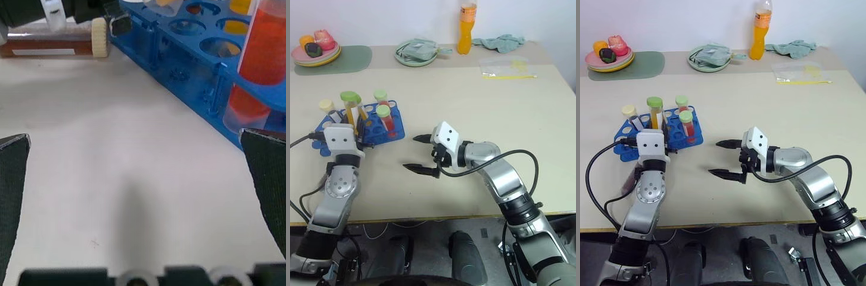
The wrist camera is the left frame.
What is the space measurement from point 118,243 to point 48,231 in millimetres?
37

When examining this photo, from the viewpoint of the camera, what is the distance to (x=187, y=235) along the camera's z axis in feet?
0.561

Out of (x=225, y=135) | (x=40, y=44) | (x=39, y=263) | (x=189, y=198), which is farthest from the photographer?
(x=40, y=44)

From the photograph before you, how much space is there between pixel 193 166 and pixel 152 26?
0.375 ft

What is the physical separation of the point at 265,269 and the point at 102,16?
163 millimetres

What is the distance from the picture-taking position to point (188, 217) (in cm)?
17.9

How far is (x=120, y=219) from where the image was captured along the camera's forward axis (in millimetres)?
175

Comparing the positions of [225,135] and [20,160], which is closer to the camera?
[20,160]

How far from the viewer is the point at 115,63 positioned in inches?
11.16

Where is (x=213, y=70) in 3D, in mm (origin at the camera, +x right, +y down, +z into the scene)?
(45, -46, 215)

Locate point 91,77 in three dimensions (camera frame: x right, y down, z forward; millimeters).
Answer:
(-43, -54, 268)

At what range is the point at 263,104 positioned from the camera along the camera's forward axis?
0.207m

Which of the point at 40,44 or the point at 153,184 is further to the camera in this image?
the point at 40,44

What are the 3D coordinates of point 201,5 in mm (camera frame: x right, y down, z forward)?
(49, -116, 280)

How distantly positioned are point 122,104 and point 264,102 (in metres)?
0.098

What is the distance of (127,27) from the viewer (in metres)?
0.178

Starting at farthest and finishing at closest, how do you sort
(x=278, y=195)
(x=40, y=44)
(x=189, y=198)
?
(x=40, y=44), (x=189, y=198), (x=278, y=195)

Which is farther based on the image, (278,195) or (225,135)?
(225,135)

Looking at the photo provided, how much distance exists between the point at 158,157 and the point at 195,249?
63mm

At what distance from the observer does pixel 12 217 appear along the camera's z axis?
82 mm

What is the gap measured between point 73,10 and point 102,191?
102 millimetres

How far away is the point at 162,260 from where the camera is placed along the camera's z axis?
161mm

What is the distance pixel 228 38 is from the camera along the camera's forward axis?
0.777 ft
